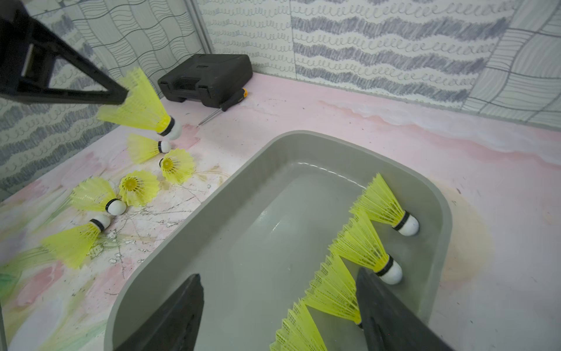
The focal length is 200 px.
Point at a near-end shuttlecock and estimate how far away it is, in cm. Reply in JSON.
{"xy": [92, 196], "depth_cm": 35.4}
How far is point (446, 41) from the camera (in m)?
0.362
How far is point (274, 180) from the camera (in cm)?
34.9
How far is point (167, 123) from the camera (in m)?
0.242
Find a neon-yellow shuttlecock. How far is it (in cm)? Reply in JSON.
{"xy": [139, 187], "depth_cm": 38.1}
